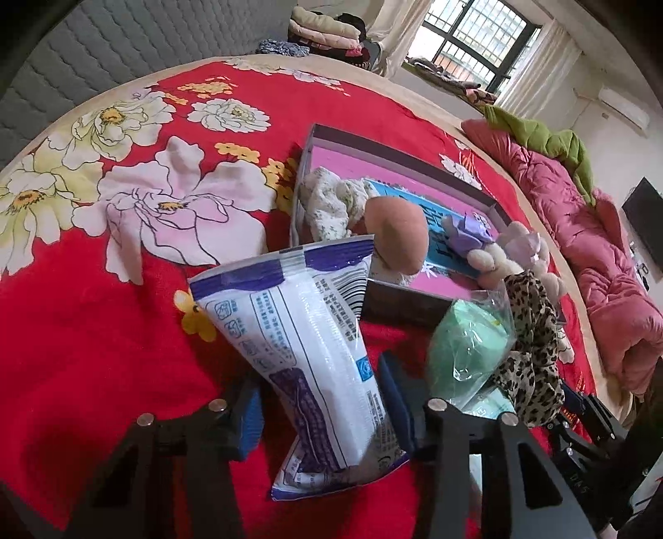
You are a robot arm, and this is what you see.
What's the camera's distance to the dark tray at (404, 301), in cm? 13.4 cm
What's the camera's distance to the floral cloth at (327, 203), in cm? 13.7 cm
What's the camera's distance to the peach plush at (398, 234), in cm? 14.1 cm
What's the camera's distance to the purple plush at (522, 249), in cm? 21.7 cm
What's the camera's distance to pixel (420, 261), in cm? 14.6 cm
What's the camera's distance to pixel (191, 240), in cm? 12.2 cm
